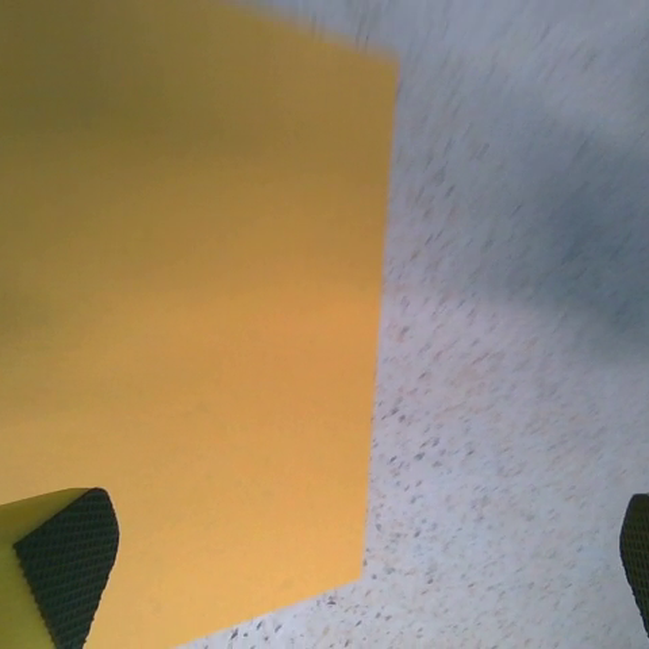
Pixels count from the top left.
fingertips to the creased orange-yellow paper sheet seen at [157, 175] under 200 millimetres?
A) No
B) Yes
B) Yes
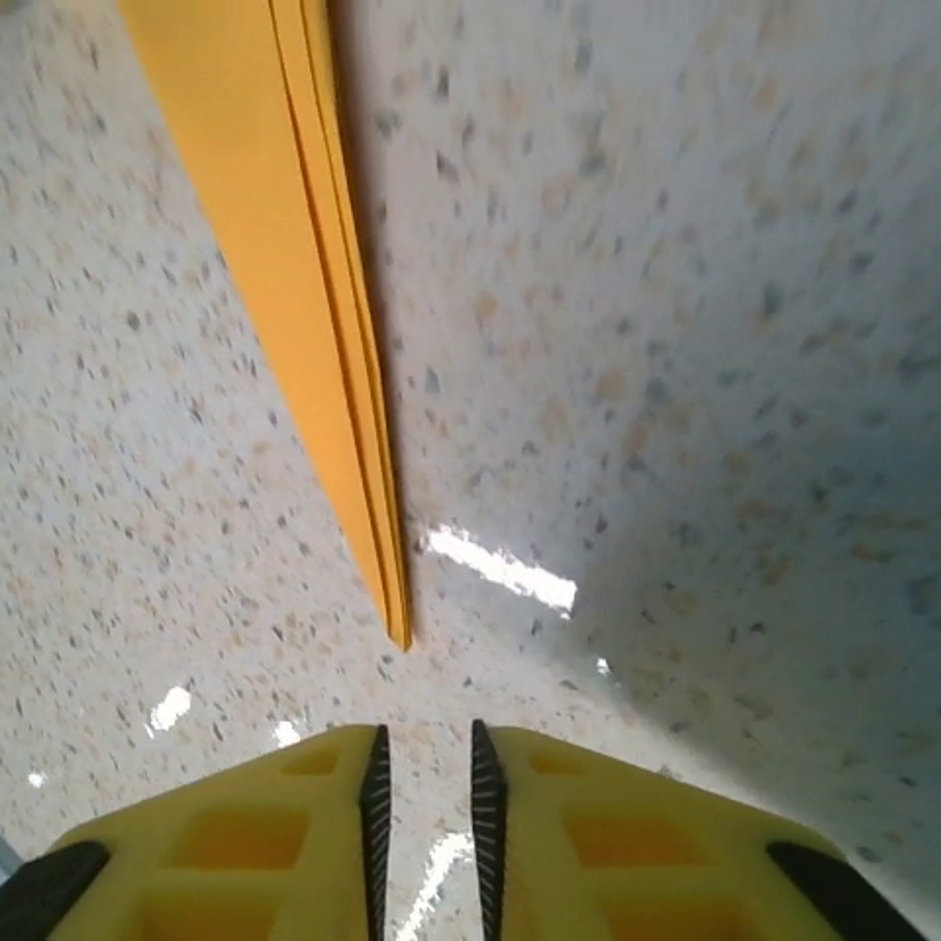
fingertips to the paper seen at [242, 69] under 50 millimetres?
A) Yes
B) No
B) No
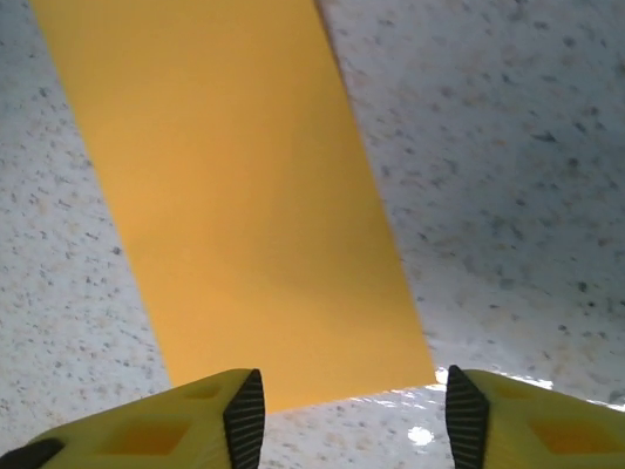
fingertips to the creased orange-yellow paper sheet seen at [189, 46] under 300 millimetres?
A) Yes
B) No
A) Yes
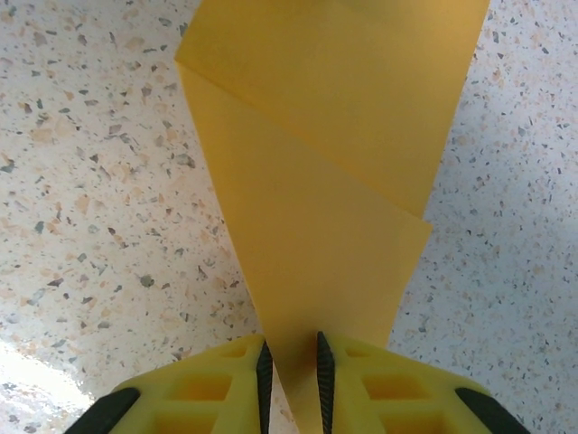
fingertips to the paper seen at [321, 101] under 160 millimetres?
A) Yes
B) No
A) Yes
